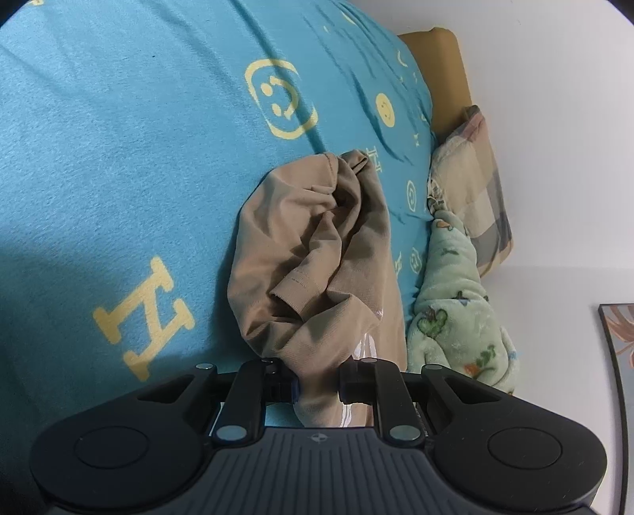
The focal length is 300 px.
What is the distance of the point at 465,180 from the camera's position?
0.870 metres

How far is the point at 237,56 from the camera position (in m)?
0.164

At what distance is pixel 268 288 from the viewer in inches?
6.24

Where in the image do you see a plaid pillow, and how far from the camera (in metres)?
(483,190), 0.934 metres

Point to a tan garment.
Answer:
[309, 253]

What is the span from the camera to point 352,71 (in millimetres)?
323

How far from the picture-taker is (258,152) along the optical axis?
0.190 meters

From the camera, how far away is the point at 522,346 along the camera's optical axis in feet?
3.059

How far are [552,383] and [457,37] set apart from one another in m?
1.338

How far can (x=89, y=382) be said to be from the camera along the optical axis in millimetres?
94

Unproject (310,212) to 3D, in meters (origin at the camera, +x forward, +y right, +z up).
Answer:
(0.191, -0.006, 0.041)

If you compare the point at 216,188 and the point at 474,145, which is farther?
the point at 474,145

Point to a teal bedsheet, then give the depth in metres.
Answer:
(119, 158), 0.106 metres

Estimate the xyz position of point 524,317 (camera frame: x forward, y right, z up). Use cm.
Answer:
(103.7, 87.6, -18.5)

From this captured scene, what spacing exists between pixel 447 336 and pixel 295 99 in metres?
0.557

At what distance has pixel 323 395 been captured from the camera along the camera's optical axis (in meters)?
0.120

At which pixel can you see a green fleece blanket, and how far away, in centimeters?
[455,309], 60.0 centimeters

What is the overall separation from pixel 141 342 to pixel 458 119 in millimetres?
1127

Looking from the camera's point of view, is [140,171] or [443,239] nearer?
[140,171]

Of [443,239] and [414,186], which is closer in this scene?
[414,186]

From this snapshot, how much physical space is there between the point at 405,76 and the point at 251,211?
65.4 centimetres

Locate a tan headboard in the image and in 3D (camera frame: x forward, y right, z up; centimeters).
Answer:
(440, 71), at (79.7, 42.4, 71.5)
